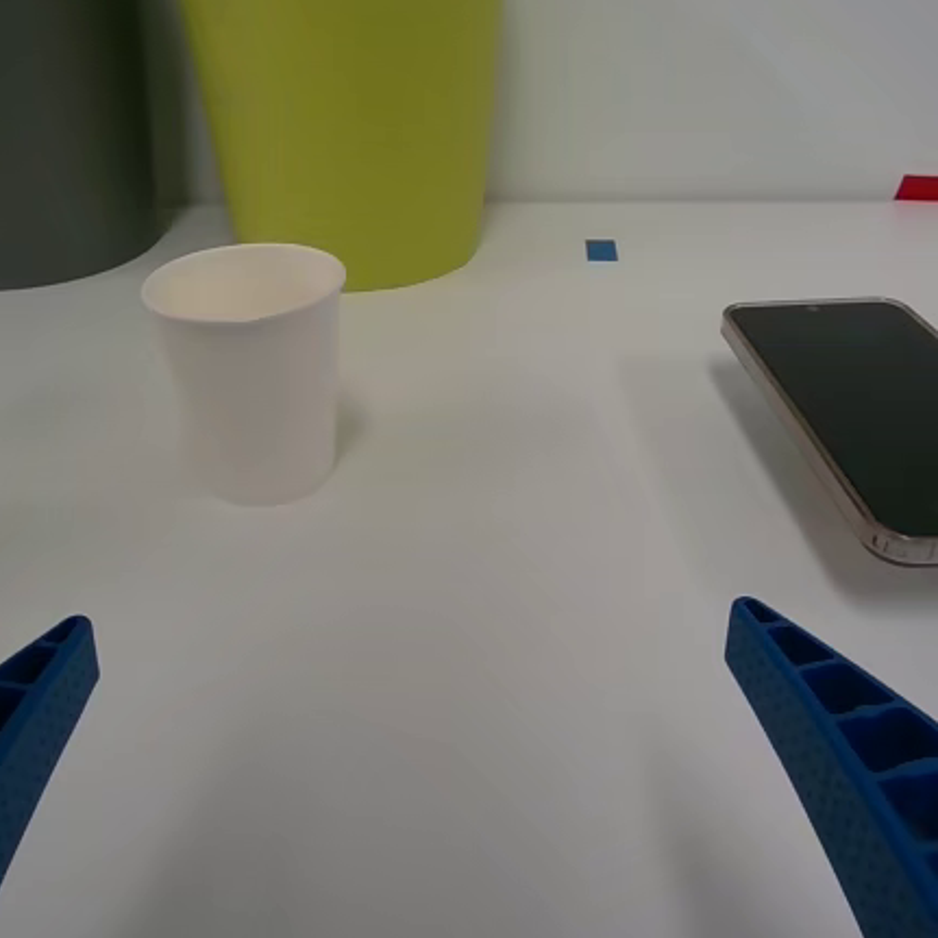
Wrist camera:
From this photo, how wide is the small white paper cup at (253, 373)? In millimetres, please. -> 60
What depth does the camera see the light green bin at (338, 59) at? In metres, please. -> 0.433
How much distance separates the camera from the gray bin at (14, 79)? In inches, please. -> 18.3
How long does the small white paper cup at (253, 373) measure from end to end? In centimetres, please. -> 10.0
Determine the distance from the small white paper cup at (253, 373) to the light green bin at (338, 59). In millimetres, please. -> 218
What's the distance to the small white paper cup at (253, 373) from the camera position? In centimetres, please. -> 28.8
